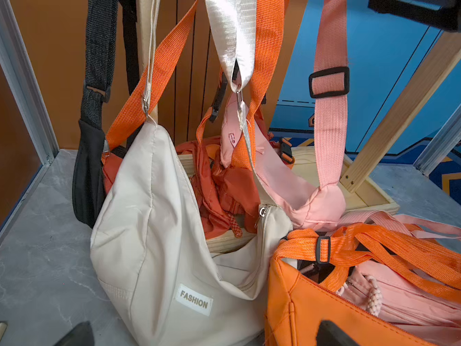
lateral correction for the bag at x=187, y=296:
29 mm left
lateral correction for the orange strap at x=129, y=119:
99 mm left
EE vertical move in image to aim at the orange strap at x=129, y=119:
Up
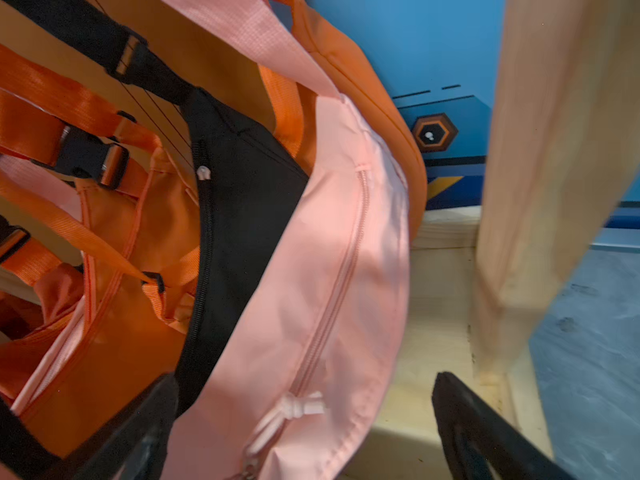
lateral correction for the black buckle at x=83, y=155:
203 mm left
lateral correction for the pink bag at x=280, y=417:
14 mm left
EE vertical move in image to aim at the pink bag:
Down
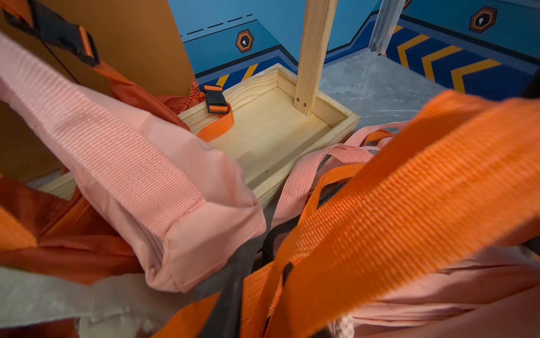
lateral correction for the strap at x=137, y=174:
68 mm left
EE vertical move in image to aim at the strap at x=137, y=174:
Up
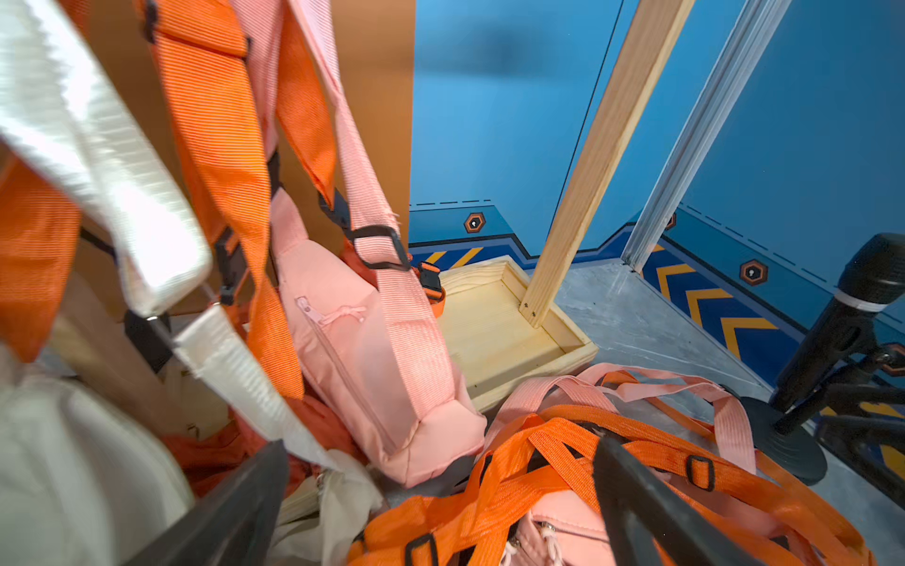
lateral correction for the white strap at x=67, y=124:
156 mm left
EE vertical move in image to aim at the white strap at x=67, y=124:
Up
